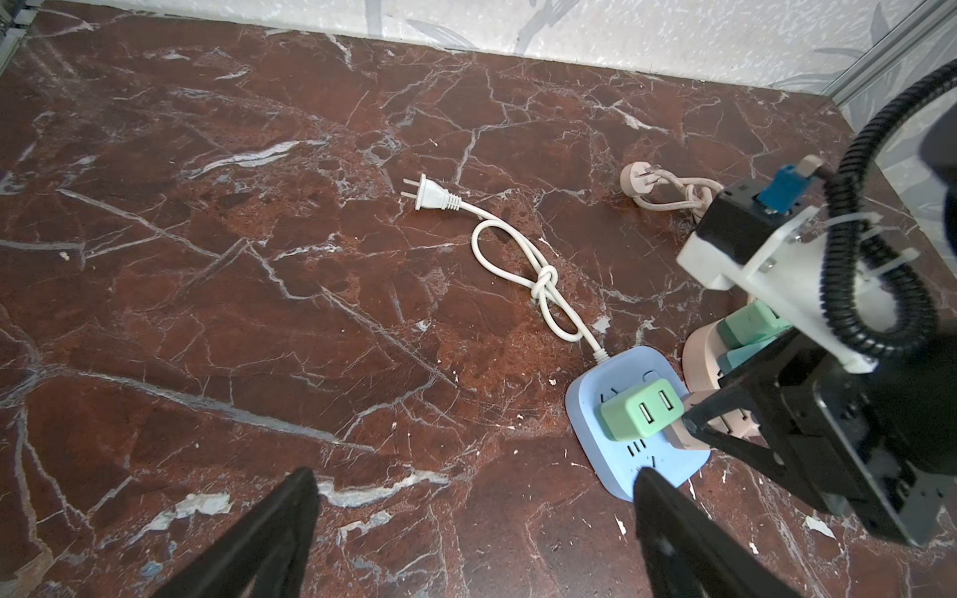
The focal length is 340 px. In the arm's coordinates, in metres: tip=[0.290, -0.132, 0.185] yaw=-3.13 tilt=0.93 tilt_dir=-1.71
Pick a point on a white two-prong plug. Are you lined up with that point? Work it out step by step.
White two-prong plug: pixel (433, 198)
Where the gripper would land if it went straight down: (426, 480)
Offset right in the image ≈ -0.007 m, after correcting for the viewing angle (in raw pixels, the point is right of the landing spot)
Offset up in the image ≈ 0.230 m
Image right, in the arm's axes = (cos(yaw), sin(yaw)) = (cos(-3.13), sin(-3.13)) = (-1.000, -0.012)
Image up, in the arm's axes = (-sin(yaw), cos(yaw)) = (0.012, -1.000)
Move = offset right × image right + offset up × image up = -0.007 × (-1.000, -0.012) + 0.230 × (0.012, -1.000) = (0.010, -0.230) m
New position = tip + move = (0.290, -0.132) + (0.010, -0.230) = (0.300, -0.362) m
Distance to move = √(0.010² + (-0.230)²) = 0.230 m
Lined up (within 0.02 m)? 0.230 ≥ 0.02, so no
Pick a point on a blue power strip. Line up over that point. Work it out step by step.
Blue power strip: pixel (616, 459)
Where the gripper would land if it went straight down: (426, 480)
Offset right in the image ≈ 0.137 m
Offset up in the image ≈ 0.011 m
Image right, in the arm's axes = (cos(yaw), sin(yaw)) = (cos(-3.13), sin(-3.13)) = (-1.000, -0.012)
Image up, in the arm's axes = (-sin(yaw), cos(yaw)) = (0.012, -1.000)
Move = offset right × image right + offset up × image up = 0.137 × (-1.000, -0.012) + 0.011 × (0.012, -1.000) = (-0.137, -0.013) m
New position = tip + move = (0.290, -0.132) + (-0.137, -0.013) = (0.153, -0.145) m
Distance to move = √((-0.137)² + (-0.013)²) = 0.138 m
Lined up before the move (within 0.02 m)? 0.138 ≥ 0.02, so no
